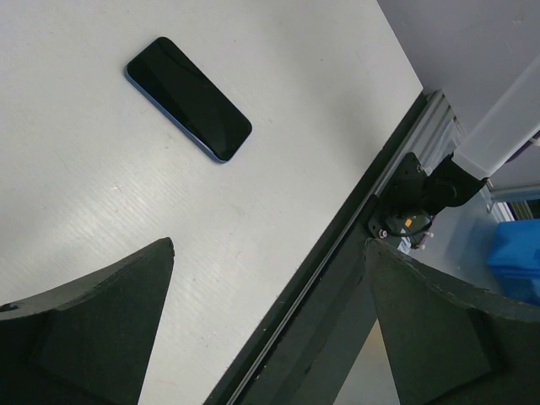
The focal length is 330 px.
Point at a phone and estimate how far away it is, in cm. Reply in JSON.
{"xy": [162, 72], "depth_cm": 35.7}
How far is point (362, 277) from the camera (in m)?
0.51
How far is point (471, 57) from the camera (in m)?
0.64
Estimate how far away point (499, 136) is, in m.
0.40
